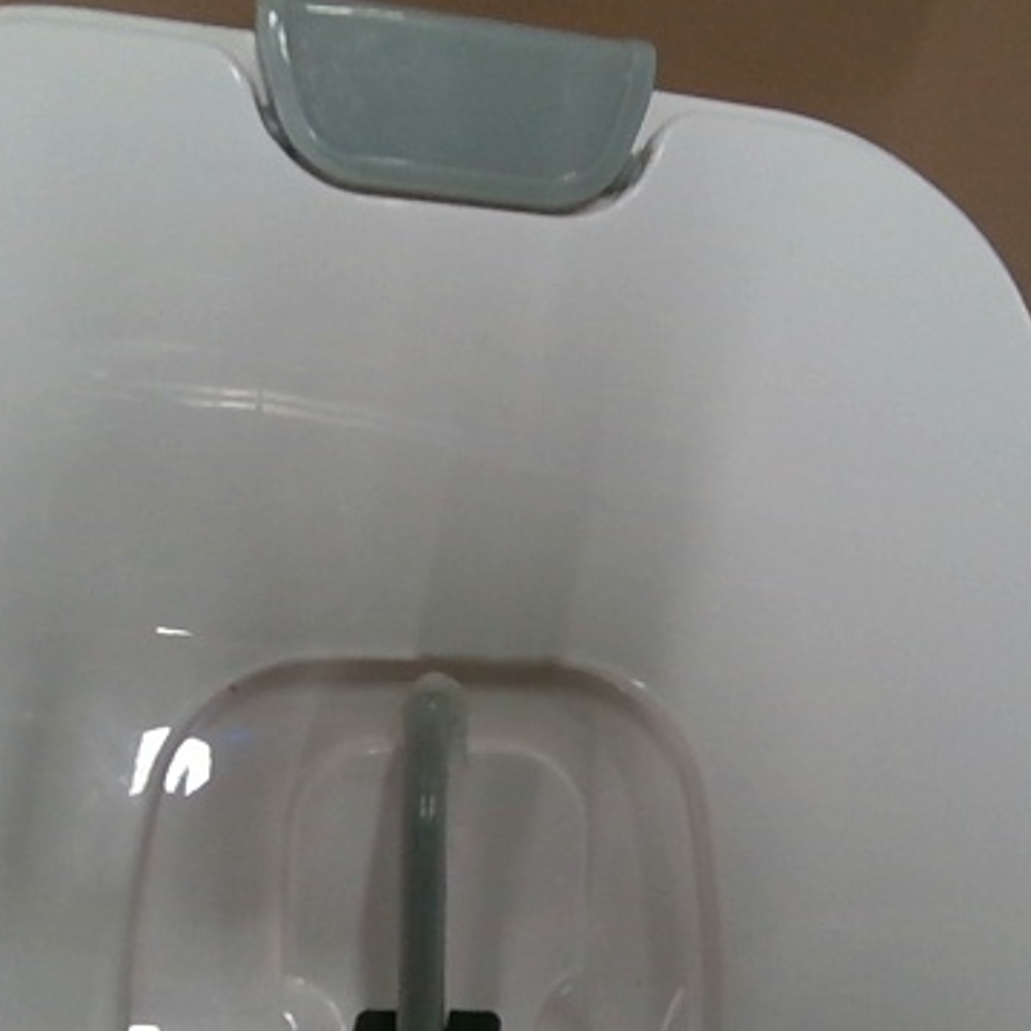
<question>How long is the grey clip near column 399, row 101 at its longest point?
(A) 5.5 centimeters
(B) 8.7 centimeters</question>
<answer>A</answer>
